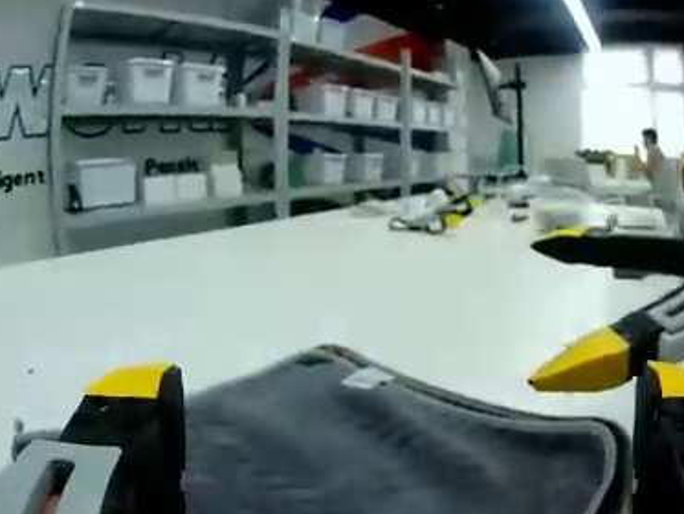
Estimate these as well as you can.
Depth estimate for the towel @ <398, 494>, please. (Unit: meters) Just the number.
0.22
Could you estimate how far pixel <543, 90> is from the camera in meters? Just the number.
5.09
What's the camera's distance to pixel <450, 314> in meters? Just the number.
0.53
